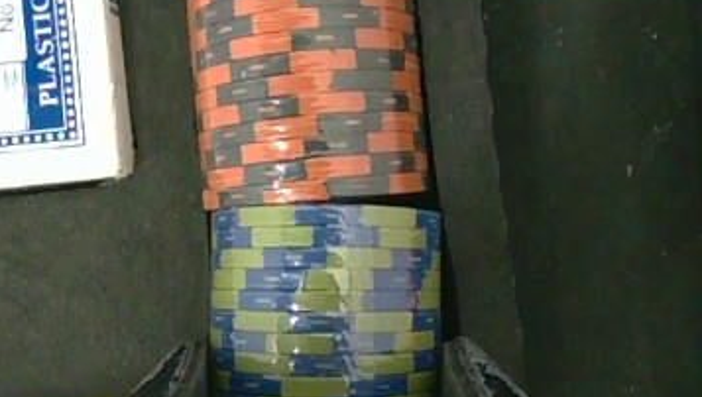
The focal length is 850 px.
(1) Is the spot at (526, 30) more than 400mm from where the picture was taken?
Solution: no
(2) Give me the depth of the spot at (0, 223). [mm] Roughly is fine.
Solution: 155mm
(3) From this vantage point, how far off is the spot at (697, 38)? [mm] Roughly is fine.
Solution: 157mm
(4) At what distance from the camera does the spot at (339, 240) appear? [mm] Roughly is fine.
Solution: 130mm
(5) Which sits further from the lens, the spot at (557, 240) or the spot at (307, 230)?
Solution: the spot at (557, 240)
(6) If I'm looking through this camera, how far away is the spot at (588, 197)? [mm] Roughly is fine.
Solution: 169mm
(7) how far is the spot at (526, 30) from the spot at (339, 240) in real life
[mm] Roughly is fine.
Solution: 65mm
